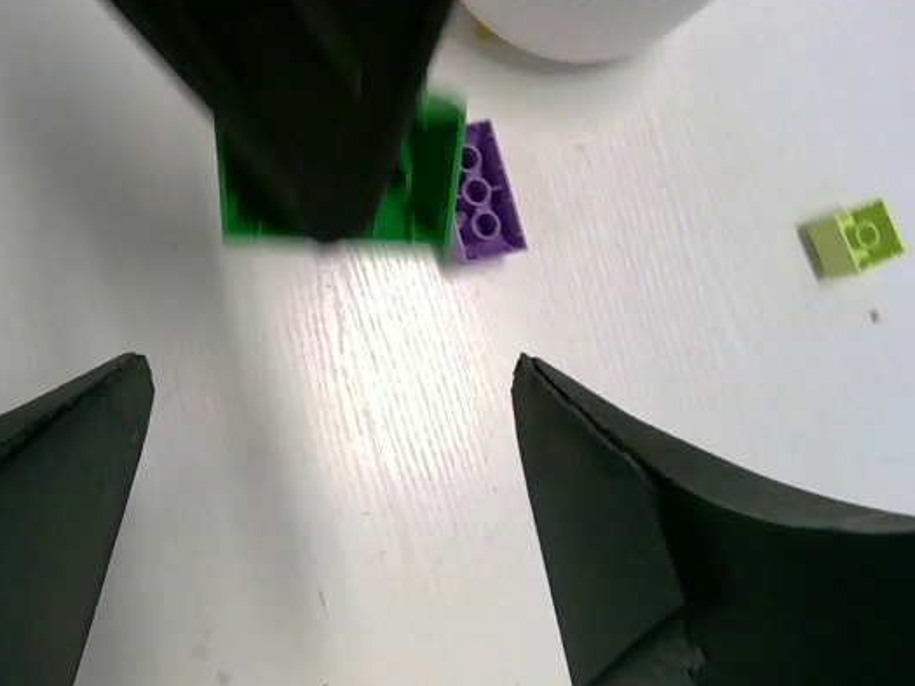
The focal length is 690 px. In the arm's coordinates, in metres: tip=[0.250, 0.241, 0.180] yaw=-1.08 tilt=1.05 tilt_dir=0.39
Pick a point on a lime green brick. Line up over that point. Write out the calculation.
Lime green brick: at (853, 241)
Where the gripper would land: (279, 388)
Gap right in the image ~ 0.289 m
Gap up in the image ~ 0.078 m
Image right, in the arm's axes = (cos(yaw), sin(yaw)) = (cos(-1.08), sin(-1.08)) = (0.471, -0.882)
Image up, in the arm's axes = (-sin(yaw), cos(yaw)) = (0.882, 0.471)
Move = gap right * image right + gap up * image up = 0.289 * (0.471, -0.882) + 0.078 * (0.882, 0.471) = (0.205, -0.218) m
Goal = tip + move = (0.250, 0.241) + (0.205, -0.218) = (0.455, 0.023) m
Length of the move = sqrt(0.205**2 + (-0.218)**2) = 0.299 m
Lined up before moving (within 0.02 m)? 0.299 >= 0.02, so no
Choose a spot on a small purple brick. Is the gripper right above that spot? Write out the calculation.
Small purple brick: at (488, 225)
Where the gripper would land: (279, 388)
Gap right in the image ~ 0.094 m
Gap up in the image ~ 0.076 m
Image right, in the arm's axes = (cos(yaw), sin(yaw)) = (cos(-1.08), sin(-1.08)) = (0.471, -0.882)
Image up, in the arm's axes = (-sin(yaw), cos(yaw)) = (0.882, 0.471)
Move = gap right * image right + gap up * image up = 0.094 * (0.471, -0.882) + 0.076 * (0.882, 0.471) = (0.111, -0.047) m
Goal = tip + move = (0.250, 0.241) + (0.111, -0.047) = (0.361, 0.194) m
Length of the move = sqrt(0.111**2 + (-0.047)**2) = 0.121 m
Lined up (within 0.02 m)? 0.121 >= 0.02, so no
